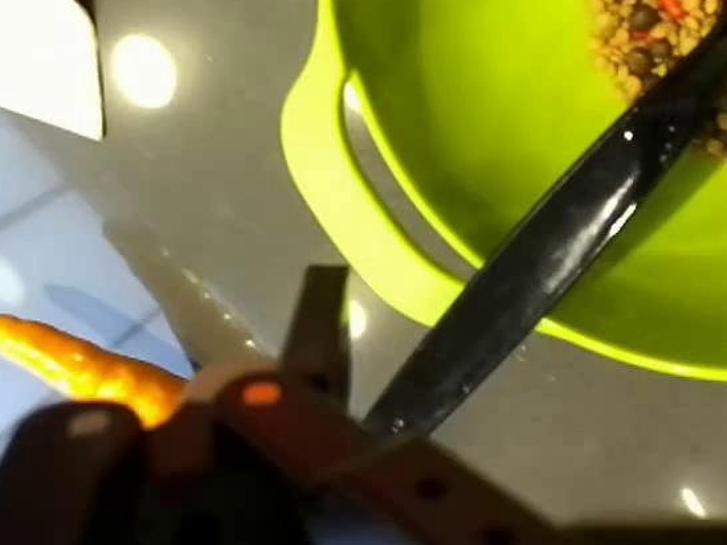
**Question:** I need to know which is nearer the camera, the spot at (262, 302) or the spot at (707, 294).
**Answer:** spot at (707, 294)

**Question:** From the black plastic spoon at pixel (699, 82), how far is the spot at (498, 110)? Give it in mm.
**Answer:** 65

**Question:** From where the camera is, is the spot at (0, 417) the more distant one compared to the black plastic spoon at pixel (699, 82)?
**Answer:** Yes.

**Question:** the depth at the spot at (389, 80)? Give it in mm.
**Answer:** 274

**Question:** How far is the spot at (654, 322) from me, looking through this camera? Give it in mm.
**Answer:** 264

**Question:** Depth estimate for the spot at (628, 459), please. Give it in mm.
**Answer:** 392

